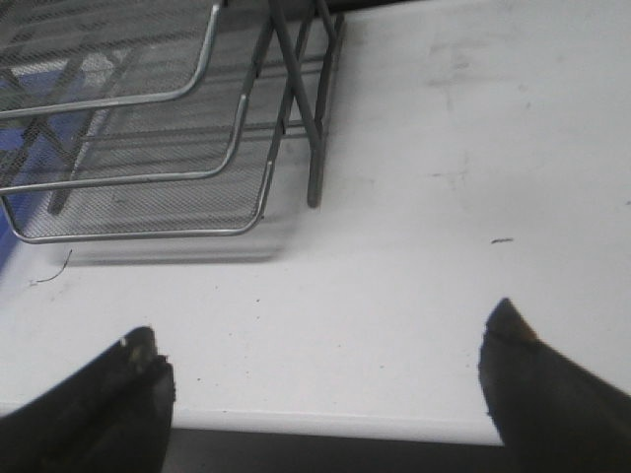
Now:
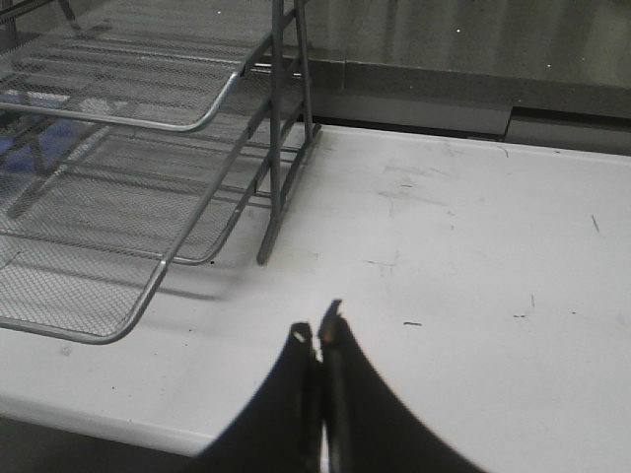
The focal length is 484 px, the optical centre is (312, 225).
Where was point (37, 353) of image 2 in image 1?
hidden
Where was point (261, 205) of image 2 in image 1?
[297, 135]
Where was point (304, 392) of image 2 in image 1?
on the gripper
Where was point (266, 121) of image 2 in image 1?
[276, 37]
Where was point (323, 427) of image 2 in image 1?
on the gripper
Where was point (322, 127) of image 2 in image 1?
[346, 17]
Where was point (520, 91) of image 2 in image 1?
out of view
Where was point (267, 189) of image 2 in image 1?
[299, 117]
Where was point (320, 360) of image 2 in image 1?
on the gripper
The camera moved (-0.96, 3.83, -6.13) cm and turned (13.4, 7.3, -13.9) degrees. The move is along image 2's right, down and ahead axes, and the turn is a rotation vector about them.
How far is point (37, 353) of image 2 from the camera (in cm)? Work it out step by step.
In image 1: hidden, so can't triangulate
Depth ≈ 39.5 cm
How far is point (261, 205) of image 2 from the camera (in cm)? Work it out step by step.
In image 1: (297, 135)
Lens distortion: small
Corrected for the turn = (297, 135) rotated by (-13.4, -7.3, 13.9) degrees = (244, 240)
Shift in y = 240 - 205 = 35 px
Pixels from centre = 240 - 225 = 15 px
Depth = (focal length * move down - pixels from centre * move ahead) / shift = (484 * 3.83 - 15 * (-6.13)) / 35 = (1853.72 - (-91.95)) / 35 = 1945.67 / 35 = 55.6 cm
